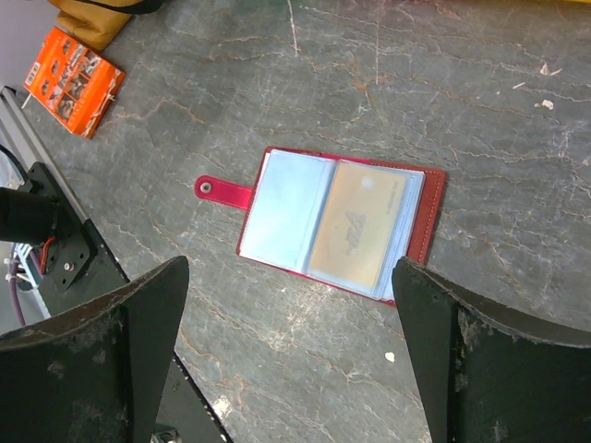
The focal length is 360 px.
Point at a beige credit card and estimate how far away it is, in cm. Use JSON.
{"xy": [364, 197], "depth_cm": 27.6}
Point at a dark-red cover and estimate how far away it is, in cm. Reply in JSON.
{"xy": [210, 188], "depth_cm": 32.4}
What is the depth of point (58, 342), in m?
0.069
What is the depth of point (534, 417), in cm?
6.6
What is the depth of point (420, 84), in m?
0.282
